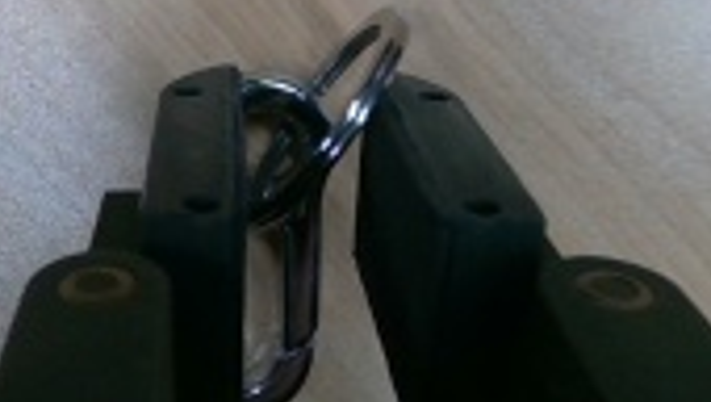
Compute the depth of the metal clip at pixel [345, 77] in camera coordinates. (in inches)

4 in.

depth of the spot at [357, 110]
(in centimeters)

10 cm.

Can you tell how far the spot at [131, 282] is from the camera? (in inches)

3 in.

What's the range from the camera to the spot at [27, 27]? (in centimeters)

11 cm.

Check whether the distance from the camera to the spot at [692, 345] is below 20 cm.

Yes.

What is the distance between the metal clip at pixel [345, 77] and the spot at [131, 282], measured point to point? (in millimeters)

50 mm.

